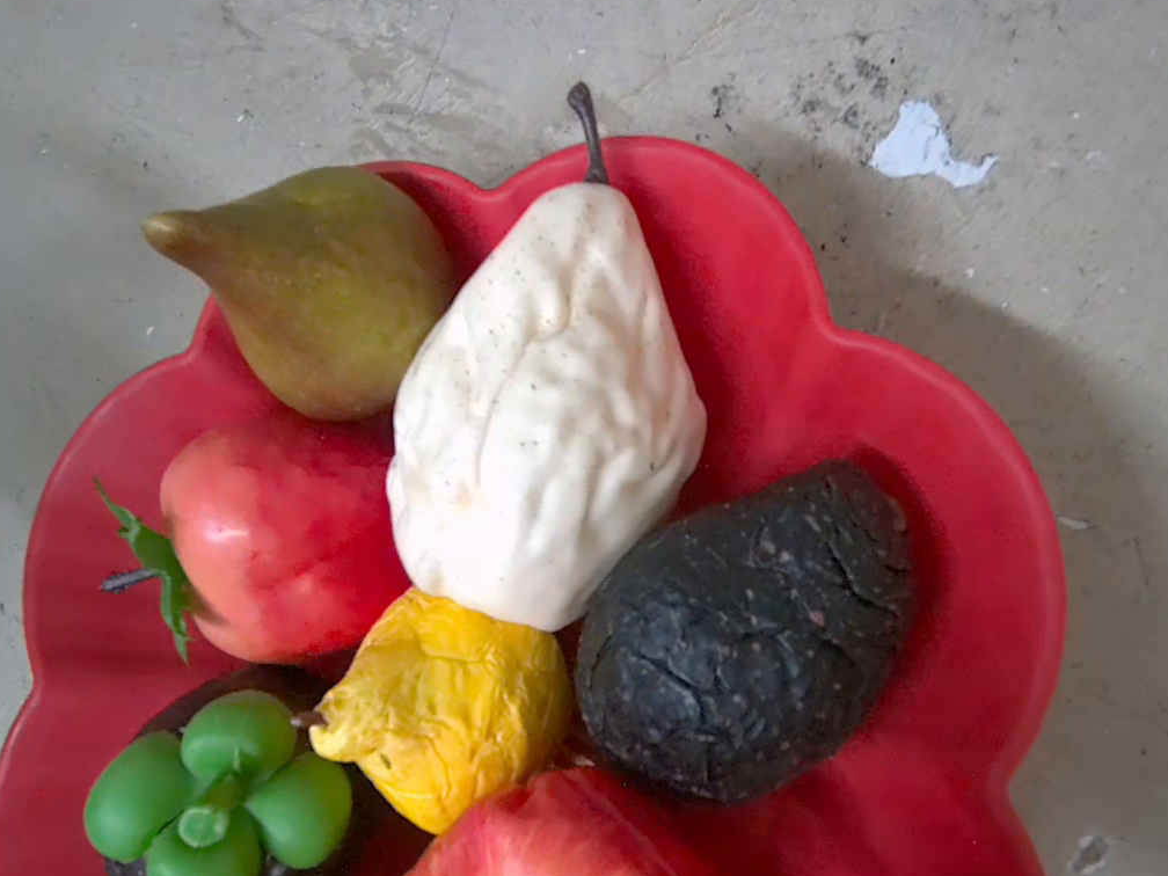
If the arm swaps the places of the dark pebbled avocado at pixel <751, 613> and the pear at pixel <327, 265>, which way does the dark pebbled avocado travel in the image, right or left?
left

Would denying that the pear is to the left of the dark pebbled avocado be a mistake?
yes

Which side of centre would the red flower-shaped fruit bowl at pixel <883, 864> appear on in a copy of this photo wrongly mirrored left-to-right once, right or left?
left

